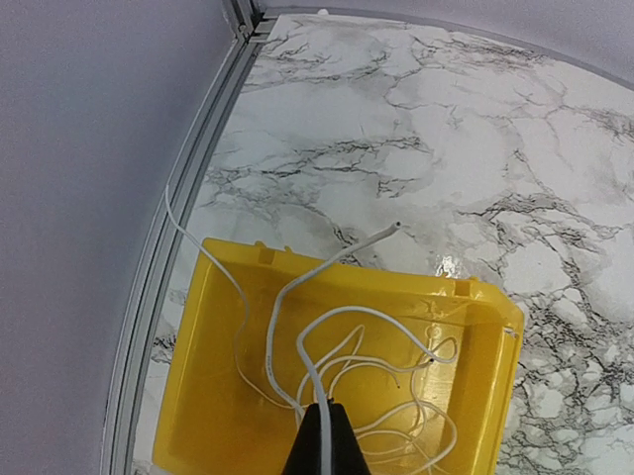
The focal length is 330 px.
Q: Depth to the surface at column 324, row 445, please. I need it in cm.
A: 7
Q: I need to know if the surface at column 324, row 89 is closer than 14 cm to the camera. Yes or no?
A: no
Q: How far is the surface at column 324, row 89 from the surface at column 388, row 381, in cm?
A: 24
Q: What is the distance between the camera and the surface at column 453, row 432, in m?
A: 0.17
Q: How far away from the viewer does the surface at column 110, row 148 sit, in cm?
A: 23
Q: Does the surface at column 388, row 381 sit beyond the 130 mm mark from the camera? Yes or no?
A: yes
